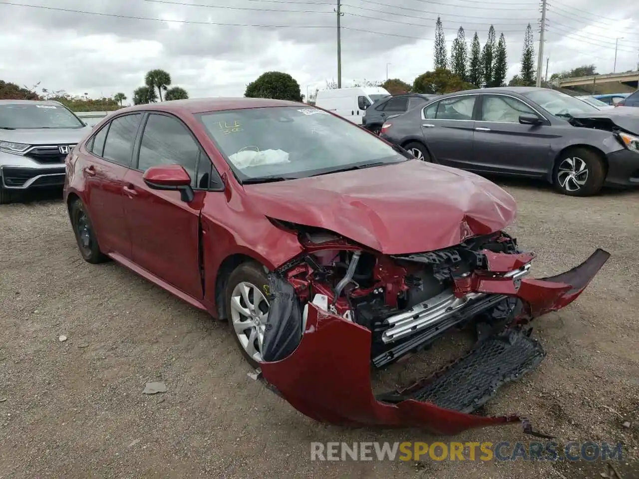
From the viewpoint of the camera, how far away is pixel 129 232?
4031 mm

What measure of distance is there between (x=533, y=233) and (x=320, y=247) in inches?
151

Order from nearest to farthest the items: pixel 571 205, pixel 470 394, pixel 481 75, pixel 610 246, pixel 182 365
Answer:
pixel 470 394, pixel 182 365, pixel 610 246, pixel 571 205, pixel 481 75

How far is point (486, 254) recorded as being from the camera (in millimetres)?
2678

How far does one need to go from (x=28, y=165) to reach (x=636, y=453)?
8.41 meters

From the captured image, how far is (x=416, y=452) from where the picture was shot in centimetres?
245

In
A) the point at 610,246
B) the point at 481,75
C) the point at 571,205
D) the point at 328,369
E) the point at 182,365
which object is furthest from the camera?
the point at 481,75

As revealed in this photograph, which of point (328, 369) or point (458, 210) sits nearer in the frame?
point (328, 369)

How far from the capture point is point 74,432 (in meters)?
2.70

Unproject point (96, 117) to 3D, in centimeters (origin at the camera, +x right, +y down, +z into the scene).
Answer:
(-630, -344, 1415)

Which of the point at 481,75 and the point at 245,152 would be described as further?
the point at 481,75

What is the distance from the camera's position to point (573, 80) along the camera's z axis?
76.5 metres

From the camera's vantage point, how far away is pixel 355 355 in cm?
212

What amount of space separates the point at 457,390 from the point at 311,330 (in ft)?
3.17

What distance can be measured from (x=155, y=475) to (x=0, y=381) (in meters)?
1.52

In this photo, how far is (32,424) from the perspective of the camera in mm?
2785

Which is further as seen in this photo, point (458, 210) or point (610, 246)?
point (610, 246)

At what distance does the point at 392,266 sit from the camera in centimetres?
260

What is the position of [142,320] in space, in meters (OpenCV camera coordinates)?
(-1.39, 0.63, 3.94)

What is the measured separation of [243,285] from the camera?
2934 mm

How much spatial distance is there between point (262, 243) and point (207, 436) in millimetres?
1051

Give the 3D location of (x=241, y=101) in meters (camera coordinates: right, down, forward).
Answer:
(-0.62, -1.11, 4.00)

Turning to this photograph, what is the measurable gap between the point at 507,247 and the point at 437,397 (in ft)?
3.71
